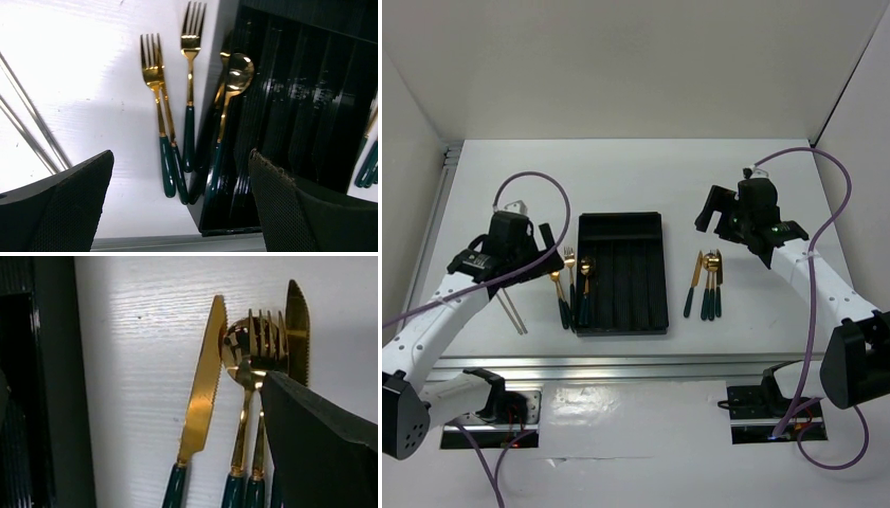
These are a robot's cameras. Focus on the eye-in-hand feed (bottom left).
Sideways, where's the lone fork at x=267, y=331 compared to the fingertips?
I'd say 7.6 centimetres right.
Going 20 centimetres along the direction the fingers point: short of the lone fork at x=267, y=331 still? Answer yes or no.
no
